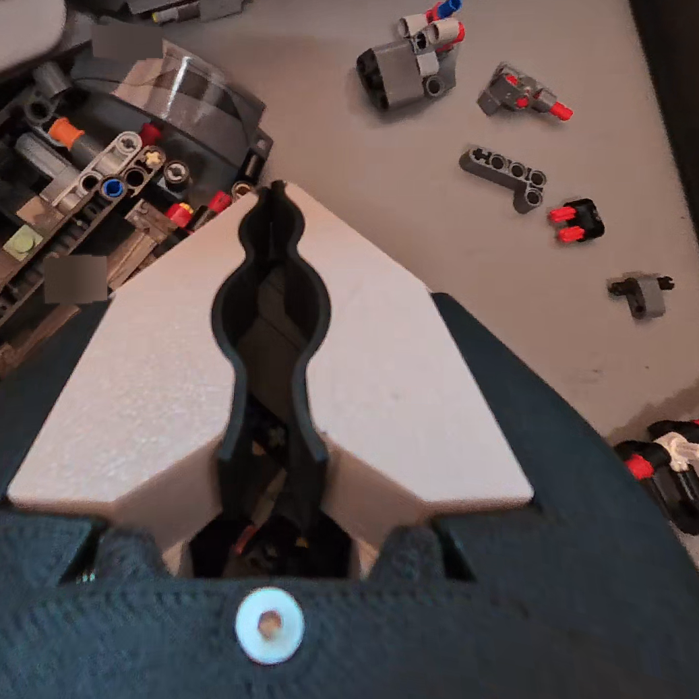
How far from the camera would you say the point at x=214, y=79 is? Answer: I'd estimate 0.143 metres.
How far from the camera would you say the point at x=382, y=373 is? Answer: I'd estimate 0.083 metres.
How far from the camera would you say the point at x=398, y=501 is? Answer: I'd estimate 0.070 metres.
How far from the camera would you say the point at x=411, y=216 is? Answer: I'd estimate 0.195 metres.
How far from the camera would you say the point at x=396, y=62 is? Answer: I'd estimate 0.183 metres.
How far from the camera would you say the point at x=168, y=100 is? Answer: I'd estimate 0.137 metres.
